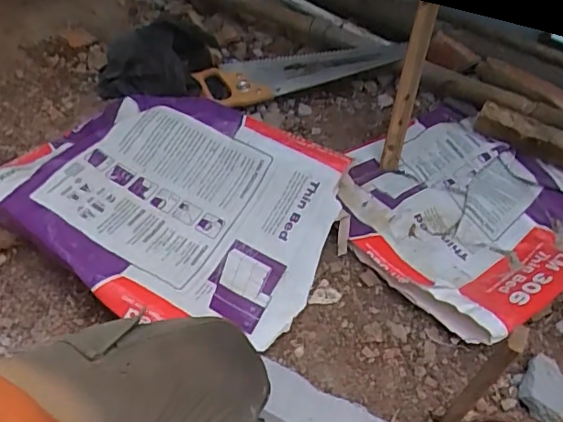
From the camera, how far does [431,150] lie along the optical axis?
0.97 m

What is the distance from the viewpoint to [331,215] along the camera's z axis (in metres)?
0.84

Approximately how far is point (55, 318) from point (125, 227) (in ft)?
0.54

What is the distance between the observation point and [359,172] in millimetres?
947

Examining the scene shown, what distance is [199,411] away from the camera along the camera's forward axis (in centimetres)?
42.2

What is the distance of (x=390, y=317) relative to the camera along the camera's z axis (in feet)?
2.58

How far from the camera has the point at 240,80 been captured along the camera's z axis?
1029 mm

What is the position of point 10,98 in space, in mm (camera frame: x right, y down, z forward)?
(-544, -226, 1083)

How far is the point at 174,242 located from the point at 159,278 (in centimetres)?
6.9

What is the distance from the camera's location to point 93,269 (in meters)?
0.74

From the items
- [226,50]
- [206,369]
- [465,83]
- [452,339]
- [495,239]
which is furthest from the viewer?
[226,50]

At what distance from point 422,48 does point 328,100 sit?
0.947 ft

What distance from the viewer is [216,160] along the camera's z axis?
87.5cm

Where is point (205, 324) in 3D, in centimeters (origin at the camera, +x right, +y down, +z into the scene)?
(-6.6, 9.8, 46.2)

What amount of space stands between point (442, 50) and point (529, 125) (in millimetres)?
230

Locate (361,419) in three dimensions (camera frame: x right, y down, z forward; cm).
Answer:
(9.8, 25.6, 64.7)

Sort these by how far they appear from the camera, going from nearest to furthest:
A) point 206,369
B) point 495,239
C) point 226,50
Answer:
point 206,369
point 495,239
point 226,50

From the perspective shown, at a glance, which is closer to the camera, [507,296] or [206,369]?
[206,369]

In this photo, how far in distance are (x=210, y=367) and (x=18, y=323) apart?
47.2 cm

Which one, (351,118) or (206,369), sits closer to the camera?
(206,369)

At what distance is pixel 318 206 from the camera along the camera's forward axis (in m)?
0.86

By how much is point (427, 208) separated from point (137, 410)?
2.042ft
